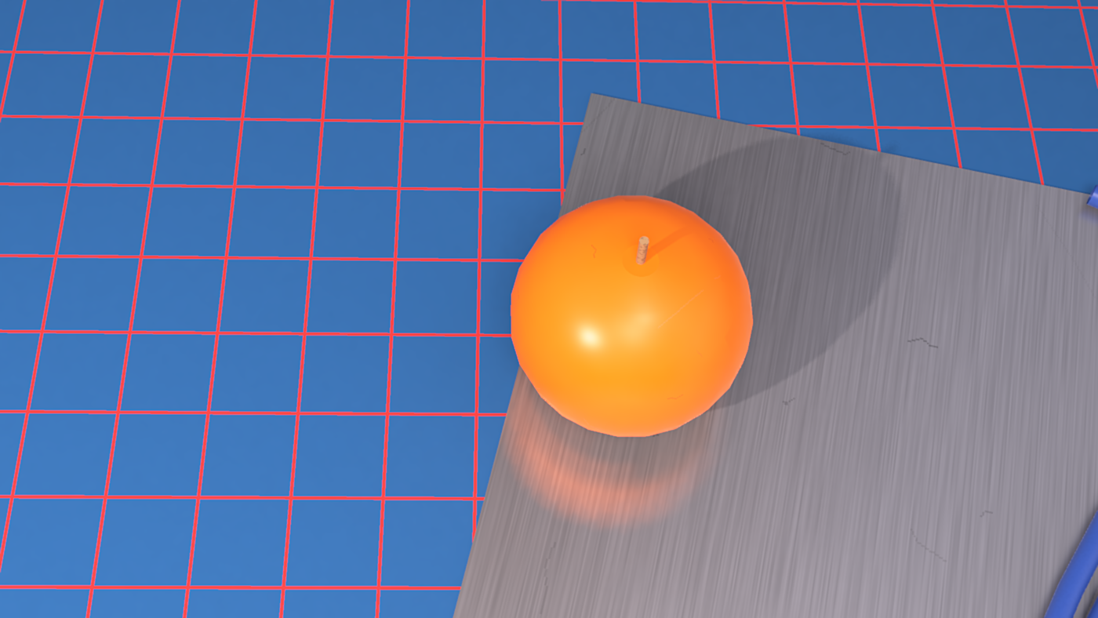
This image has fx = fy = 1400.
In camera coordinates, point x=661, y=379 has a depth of 0.36 m.
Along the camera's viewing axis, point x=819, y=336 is 0.42 m out.
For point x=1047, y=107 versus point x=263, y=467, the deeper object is point x=1047, y=107.
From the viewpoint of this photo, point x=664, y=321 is 0.36 m away.
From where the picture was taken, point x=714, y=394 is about 0.37 m away.
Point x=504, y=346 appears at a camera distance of 0.42 m.
